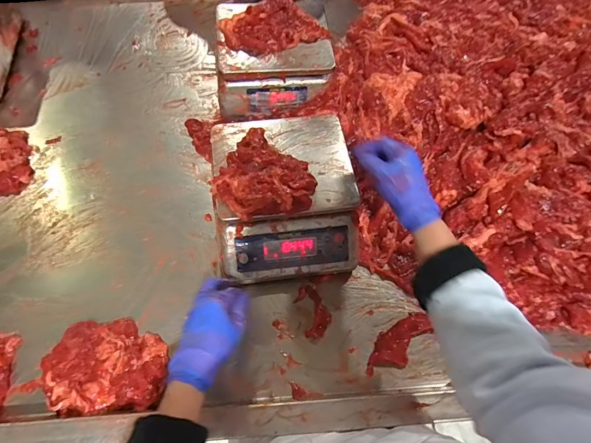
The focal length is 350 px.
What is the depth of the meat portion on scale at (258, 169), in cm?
52.6
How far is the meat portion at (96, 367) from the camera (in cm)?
52.6
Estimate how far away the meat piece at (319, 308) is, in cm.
57.4
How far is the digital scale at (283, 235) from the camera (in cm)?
60.0
